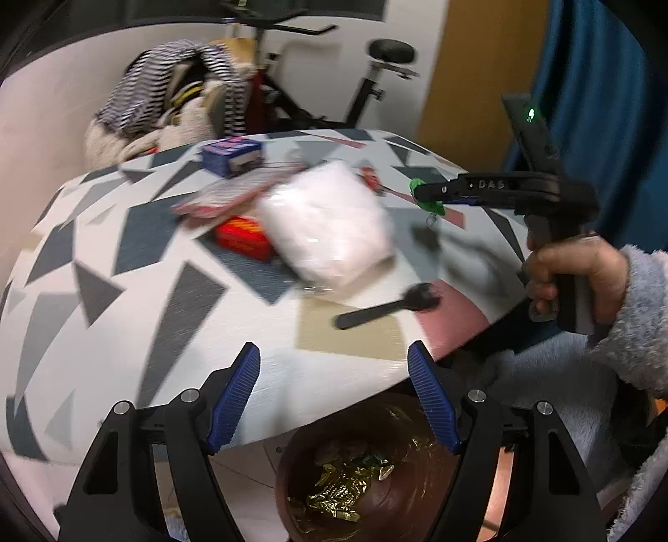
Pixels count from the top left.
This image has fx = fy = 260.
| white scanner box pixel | Can't see any white scanner box |
| depth order the point at <276, 117> vs the black plastic spoon - farther | The point at <276, 117> |
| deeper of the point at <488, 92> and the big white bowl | No big white bowl in this image |
| farther from viewpoint the point at <495, 226> vs the red box | The point at <495, 226> |
